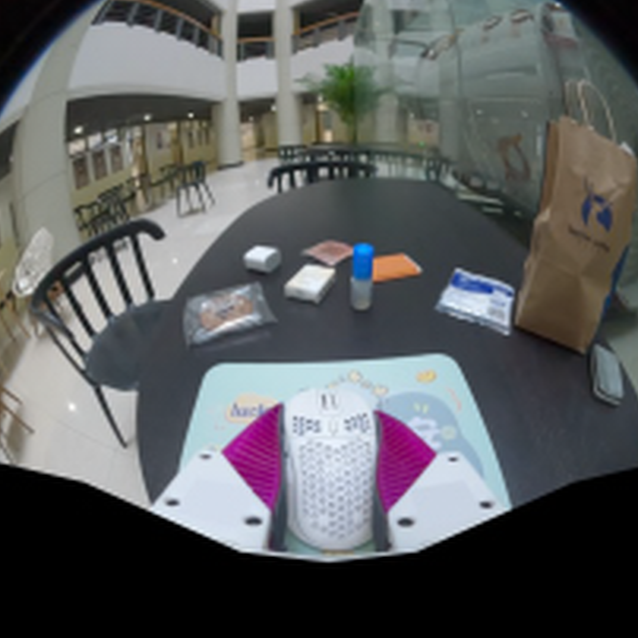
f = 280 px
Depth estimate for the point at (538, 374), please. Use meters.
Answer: 0.235 meters
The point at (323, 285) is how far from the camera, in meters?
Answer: 0.372 meters
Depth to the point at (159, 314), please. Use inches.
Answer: 34.0 inches
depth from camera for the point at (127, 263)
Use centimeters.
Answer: 262.5 centimeters
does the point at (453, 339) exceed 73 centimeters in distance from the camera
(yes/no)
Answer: no
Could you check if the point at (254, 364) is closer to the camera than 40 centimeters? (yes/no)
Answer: yes
